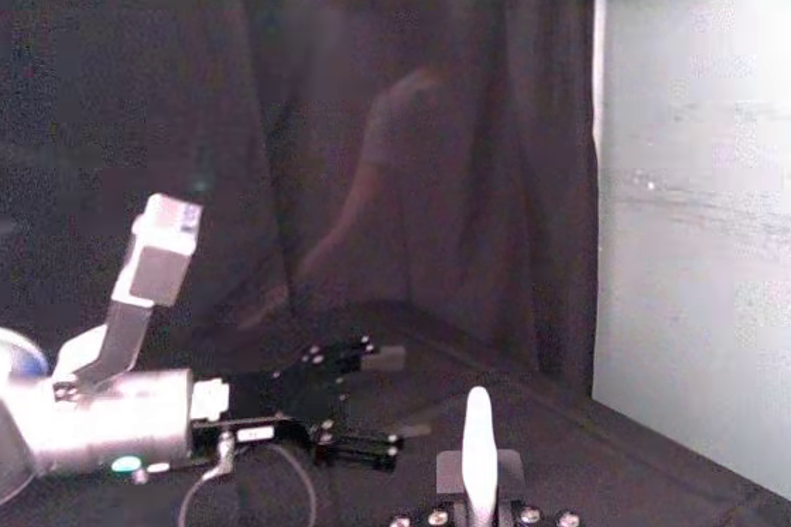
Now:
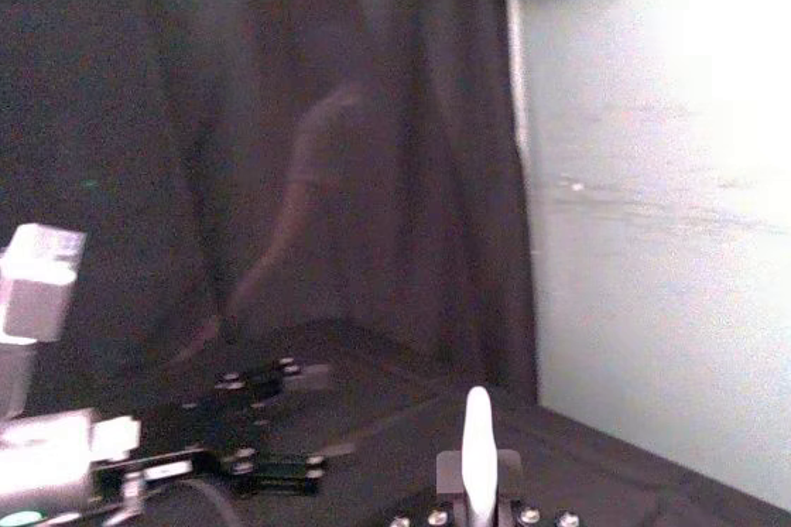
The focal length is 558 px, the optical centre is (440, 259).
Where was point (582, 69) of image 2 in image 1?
[667, 65]
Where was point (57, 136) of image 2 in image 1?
[152, 106]
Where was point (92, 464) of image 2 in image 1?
[192, 421]
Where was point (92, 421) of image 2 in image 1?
[190, 381]
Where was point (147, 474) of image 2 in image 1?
[237, 435]
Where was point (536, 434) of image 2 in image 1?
[597, 432]
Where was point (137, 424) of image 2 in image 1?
[227, 387]
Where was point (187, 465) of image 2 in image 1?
[272, 431]
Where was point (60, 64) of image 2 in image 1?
[159, 37]
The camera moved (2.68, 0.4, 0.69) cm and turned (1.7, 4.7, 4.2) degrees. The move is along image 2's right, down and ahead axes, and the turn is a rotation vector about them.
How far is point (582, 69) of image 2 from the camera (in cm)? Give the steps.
Same point in image 1: (667, 65)
Lens distortion: small
Corrected for the turn = (667, 65) rotated by (-1.7, -4.7, -4.2) degrees = (600, 75)
Shift in x = 600 − 582 = 18 px
Pixels from centre = 600 − 440 = 160 px
Depth = (focal length × move right − pixels from centre × move ahead) / shift = (558 × 2.68 − 160 × 0.69) / 18 = (1495.44 − 110.4) / 18 = 1385.04 / 18 = 76.9 cm
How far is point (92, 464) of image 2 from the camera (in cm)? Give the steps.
Same point in image 1: (192, 421)
Lens distortion: small
Corrected for the turn = (192, 421) rotated by (-1.7, -4.7, -4.2) degrees = (146, 467)
Shift in x = 146 − 92 = 54 px
Pixels from centre = 146 − 440 = -294 px
Depth = (focal length × move right − pixels from centre × move ahead) / shift = (558 × 2.68 − (-294) × 0.69) / 54 = (1495.44 − (-202.86)) / 54 = 1698.3 / 54 = 31.4 cm
